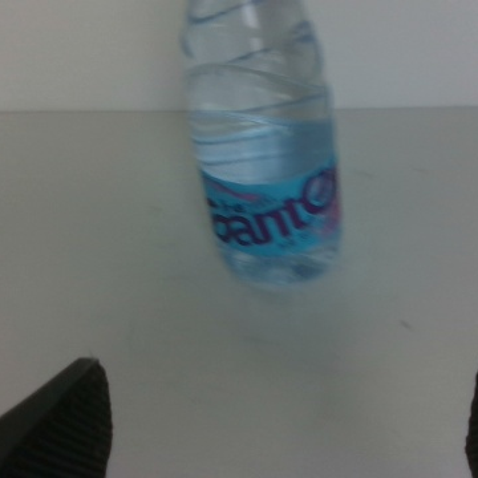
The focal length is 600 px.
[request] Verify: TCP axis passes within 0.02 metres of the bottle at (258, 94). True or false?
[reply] false
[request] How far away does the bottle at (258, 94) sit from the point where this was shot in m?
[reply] 0.254
